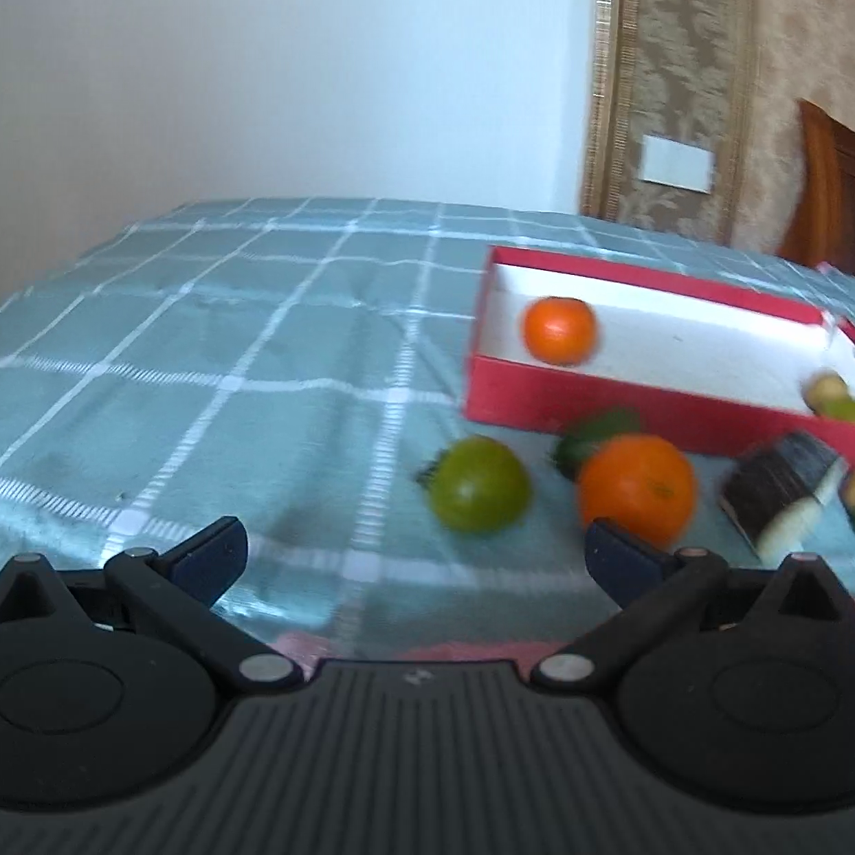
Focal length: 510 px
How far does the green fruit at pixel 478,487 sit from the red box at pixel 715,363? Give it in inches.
Around 9.0 inches.

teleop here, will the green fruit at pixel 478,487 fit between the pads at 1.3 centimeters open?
No

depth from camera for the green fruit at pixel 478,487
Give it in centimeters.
Depth: 16.1 centimeters.

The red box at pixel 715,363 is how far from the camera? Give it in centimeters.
I'd say 29.7 centimeters.

